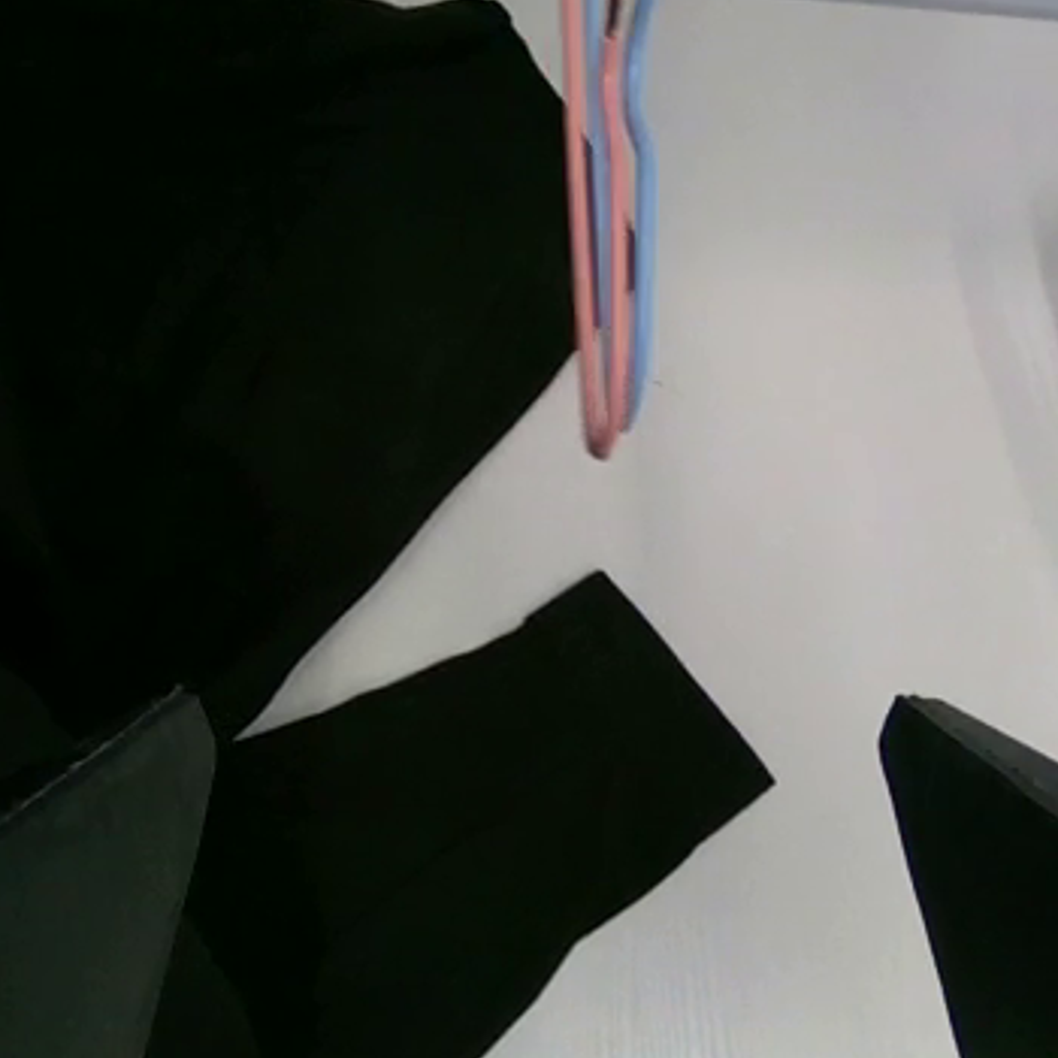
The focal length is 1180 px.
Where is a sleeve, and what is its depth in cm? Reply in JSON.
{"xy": [476, 811], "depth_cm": 48.8}
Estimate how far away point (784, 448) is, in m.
0.582
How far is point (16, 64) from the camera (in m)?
0.584
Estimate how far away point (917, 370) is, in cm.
61.0
